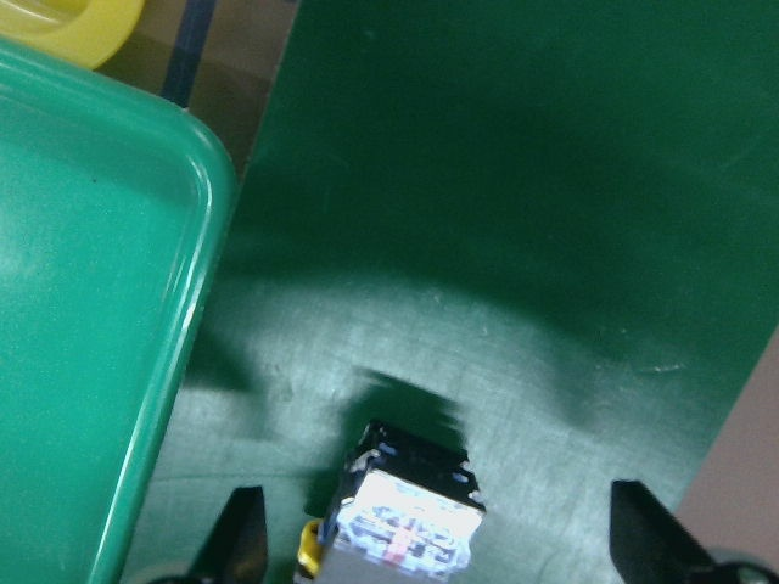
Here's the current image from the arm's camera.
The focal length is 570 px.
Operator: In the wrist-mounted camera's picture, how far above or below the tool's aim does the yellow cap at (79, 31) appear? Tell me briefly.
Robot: Estimate: 5.3 inches up.
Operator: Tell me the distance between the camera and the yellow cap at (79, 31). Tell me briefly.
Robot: 6.8 inches.
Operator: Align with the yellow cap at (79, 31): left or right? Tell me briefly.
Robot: My answer: left.
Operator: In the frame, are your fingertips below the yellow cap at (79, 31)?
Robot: Yes.
